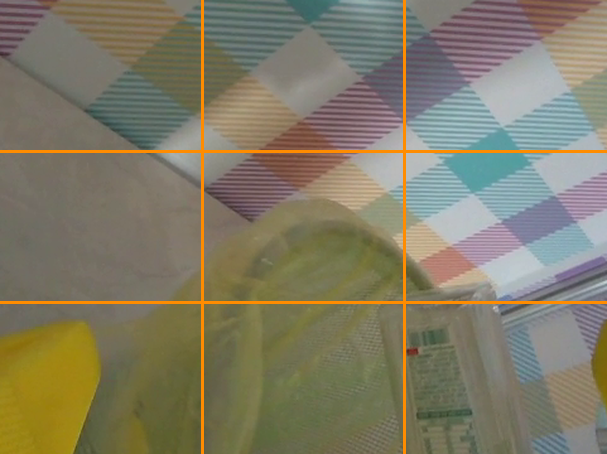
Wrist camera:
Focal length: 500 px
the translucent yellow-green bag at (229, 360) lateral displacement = left by 1.5 inches
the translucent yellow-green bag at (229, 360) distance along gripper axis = 1.9 inches
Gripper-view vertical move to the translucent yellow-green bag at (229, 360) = down
